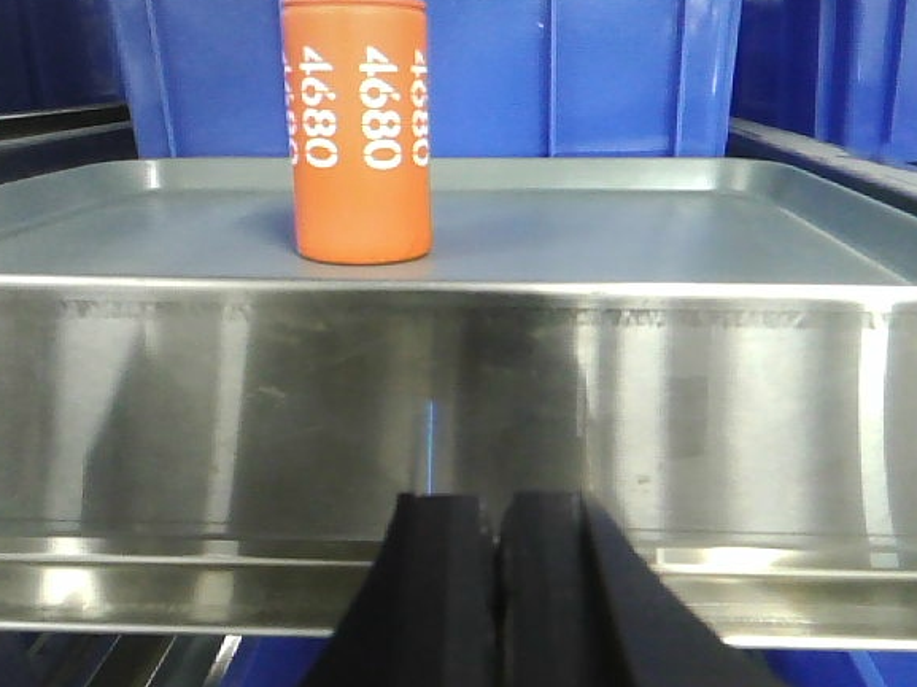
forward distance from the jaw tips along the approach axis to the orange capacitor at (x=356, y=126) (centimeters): 14.7
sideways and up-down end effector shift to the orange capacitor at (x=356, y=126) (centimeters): left 3.9, up 4.3
